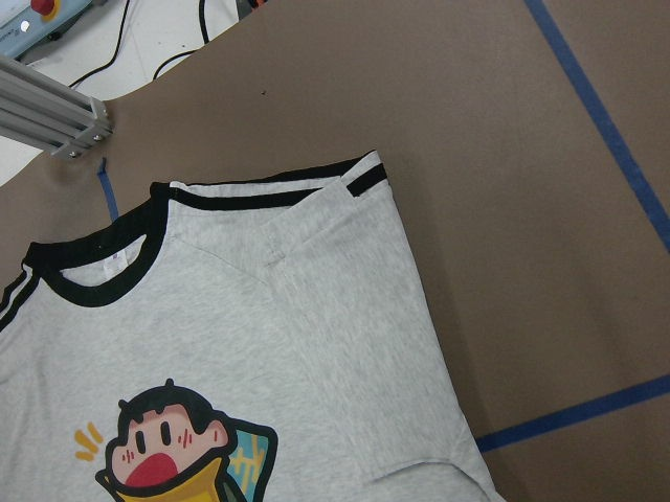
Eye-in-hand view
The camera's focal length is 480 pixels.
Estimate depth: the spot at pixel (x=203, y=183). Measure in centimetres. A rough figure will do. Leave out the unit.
43
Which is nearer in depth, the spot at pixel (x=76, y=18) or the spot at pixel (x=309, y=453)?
spot at pixel (x=309, y=453)
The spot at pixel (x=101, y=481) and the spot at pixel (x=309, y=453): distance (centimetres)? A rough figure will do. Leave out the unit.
21
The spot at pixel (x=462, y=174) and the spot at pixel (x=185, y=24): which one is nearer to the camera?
spot at pixel (x=462, y=174)
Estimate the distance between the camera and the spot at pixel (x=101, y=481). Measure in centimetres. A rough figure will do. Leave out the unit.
43
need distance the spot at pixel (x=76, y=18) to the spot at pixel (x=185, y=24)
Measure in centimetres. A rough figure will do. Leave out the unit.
20
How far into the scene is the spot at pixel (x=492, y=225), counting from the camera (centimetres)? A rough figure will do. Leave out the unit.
34
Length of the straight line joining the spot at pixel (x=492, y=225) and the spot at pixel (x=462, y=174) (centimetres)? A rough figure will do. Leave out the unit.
4
